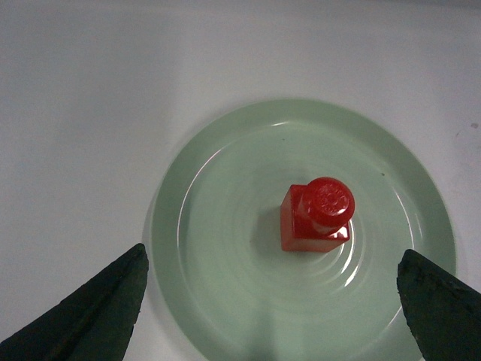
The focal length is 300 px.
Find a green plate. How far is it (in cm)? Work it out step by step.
Location: (226, 300)
Opposite edges: (152, 230), (452, 230)
Span in the image = 452 - 152 = 300 px
Real span ≈ 18.9 cm
Distance from the camera = focal length · real span / span in the image = 300 · 18.9 / 300 = 18.9 cm
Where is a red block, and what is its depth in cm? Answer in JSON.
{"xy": [316, 216], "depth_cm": 14.6}
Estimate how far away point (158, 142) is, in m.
0.222
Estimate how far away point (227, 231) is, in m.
0.194
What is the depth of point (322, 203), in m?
0.147
